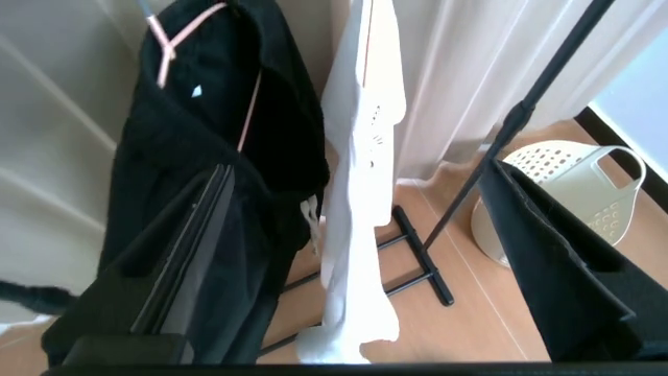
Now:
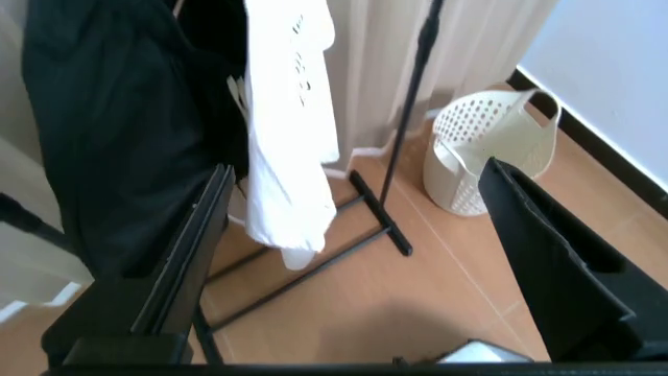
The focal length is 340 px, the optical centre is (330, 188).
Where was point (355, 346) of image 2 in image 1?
out of view
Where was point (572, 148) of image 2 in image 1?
[644, 201]
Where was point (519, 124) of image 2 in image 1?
[589, 179]
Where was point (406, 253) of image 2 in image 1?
[446, 303]
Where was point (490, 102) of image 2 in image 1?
[557, 152]
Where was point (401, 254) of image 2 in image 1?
[441, 303]
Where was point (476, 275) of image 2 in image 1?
[521, 337]
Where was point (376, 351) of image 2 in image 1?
out of view
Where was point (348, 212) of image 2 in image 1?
[388, 251]
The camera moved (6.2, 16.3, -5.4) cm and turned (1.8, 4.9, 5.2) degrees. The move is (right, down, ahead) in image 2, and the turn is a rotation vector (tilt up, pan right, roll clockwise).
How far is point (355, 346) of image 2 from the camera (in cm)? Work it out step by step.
Match in image 1: out of view, so can't triangulate
Depth ≈ 108.4 cm
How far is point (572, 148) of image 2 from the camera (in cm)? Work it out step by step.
Match in image 1: (644, 201)
Lens distortion: small
With the camera's turn undone = (644, 201) rotated by (-1.8, -4.9, -5.2) degrees = (594, 185)
Shift in y = 185 - 148 = 37 px
Pixels from centre = 185 - 188 = -3 px
Depth = (focal length · move down - pixels from centre · move ahead) / shift = (340 · 16.3 - (-3) · (-5.4)) / 37 = (5542 - 16.2) / 37 = 5525.8 / 37 = 149.3 cm
